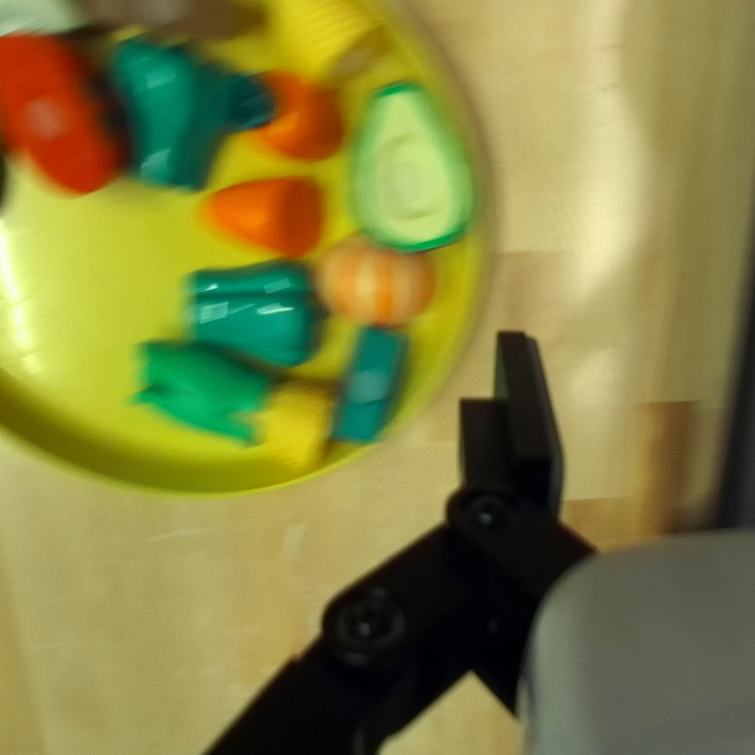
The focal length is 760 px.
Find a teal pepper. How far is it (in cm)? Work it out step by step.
Position in the image: (192, 100)
Edges: (153, 183), (202, 61)
Span in the image = sqrt((202 - 153)**2 + (183 - 61)**2) = 131 px
Actual span ~ 5.1 cm
Distance = focal length * actual span / span in the image = 760 * 5.1 / 131 = 29.6 cm
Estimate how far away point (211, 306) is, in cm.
32.6
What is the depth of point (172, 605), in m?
0.392
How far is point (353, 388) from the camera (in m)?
0.334
